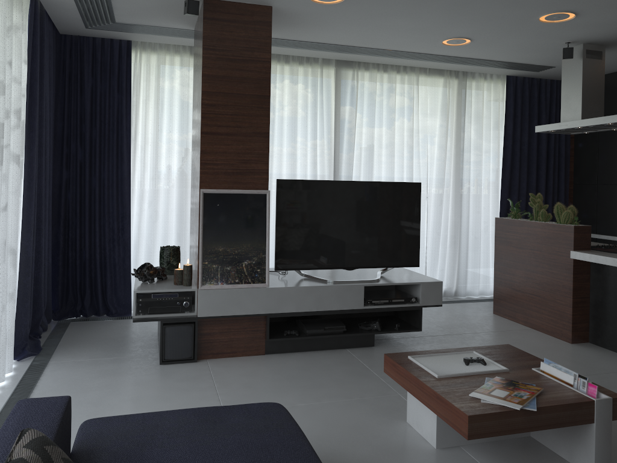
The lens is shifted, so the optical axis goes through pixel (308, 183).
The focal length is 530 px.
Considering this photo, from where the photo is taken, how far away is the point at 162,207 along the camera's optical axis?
5.15 meters

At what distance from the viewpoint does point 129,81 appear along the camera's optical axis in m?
4.97

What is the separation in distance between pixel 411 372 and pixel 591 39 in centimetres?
350

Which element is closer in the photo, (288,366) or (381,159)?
(288,366)

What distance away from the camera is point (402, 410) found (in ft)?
9.78

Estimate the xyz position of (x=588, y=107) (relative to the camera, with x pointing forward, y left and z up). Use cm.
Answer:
(473, -249, 68)

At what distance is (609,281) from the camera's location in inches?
166

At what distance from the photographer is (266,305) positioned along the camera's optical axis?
3.84m

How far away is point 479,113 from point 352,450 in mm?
4459

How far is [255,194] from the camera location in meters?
3.86

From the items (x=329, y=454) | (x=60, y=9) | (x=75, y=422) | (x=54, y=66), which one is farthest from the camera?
(x=54, y=66)

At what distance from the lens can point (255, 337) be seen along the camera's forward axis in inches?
152

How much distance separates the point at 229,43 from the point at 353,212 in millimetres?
1600

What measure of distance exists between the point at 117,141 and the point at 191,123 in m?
0.72

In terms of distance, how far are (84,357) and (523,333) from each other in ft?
11.7

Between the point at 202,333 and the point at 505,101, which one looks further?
the point at 505,101

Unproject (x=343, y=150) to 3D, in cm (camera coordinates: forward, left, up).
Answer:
(568, -38, 36)

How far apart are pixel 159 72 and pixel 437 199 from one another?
10.6 feet

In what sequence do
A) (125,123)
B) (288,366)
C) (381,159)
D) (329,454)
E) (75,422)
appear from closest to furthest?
(329,454)
(75,422)
(288,366)
(125,123)
(381,159)

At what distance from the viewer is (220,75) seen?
379 cm

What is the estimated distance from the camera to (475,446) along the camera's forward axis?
8.49 ft

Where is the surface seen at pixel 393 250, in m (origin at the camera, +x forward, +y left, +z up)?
(4.35, -0.70, -0.54)

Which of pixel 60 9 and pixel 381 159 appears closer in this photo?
pixel 60 9
